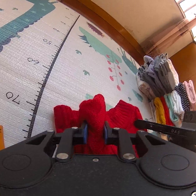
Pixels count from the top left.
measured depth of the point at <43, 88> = 20.5 centimetres
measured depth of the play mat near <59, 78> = 24.6 centimetres
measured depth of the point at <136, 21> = 114.1 centimetres
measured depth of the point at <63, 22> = 39.4 centimetres
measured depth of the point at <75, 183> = 3.9 centimetres
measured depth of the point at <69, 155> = 6.0 centimetres
